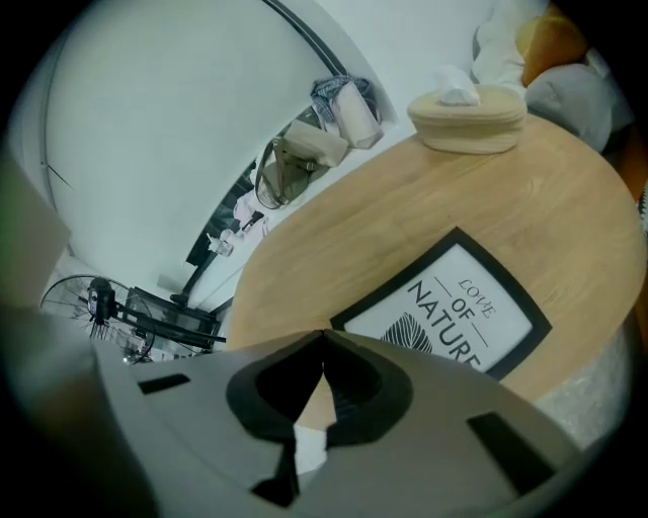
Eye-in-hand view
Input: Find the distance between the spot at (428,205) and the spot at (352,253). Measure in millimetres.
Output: 138mm.
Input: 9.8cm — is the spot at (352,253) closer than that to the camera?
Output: No.
